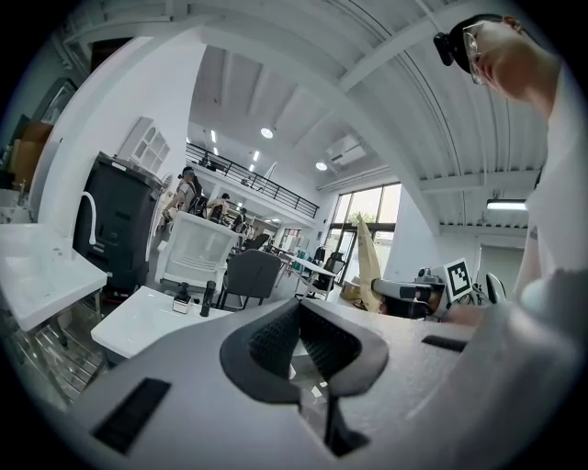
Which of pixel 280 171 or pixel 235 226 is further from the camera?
pixel 280 171

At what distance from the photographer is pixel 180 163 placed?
8.981 feet

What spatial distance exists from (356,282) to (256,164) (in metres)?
6.132

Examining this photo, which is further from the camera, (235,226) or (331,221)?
(331,221)

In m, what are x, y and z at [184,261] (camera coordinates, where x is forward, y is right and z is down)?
(0.808, -0.781, 0.200)

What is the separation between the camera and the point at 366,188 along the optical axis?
5.346 meters

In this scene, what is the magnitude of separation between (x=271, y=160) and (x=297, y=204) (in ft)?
7.856

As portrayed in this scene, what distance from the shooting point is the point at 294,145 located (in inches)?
212.36

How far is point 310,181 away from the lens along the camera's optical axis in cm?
681.0

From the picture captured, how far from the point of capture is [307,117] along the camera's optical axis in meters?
3.857

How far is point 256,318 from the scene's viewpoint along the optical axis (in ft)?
0.240

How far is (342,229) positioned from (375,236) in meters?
1.573

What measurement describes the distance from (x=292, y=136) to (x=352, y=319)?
6212mm

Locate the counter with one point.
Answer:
[147, 320]

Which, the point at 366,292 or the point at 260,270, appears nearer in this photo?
the point at 366,292

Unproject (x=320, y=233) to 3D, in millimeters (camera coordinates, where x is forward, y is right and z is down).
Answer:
(6609, 1168, 43)

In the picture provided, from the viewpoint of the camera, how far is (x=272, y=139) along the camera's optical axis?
5.074 metres

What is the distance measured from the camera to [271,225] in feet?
22.608
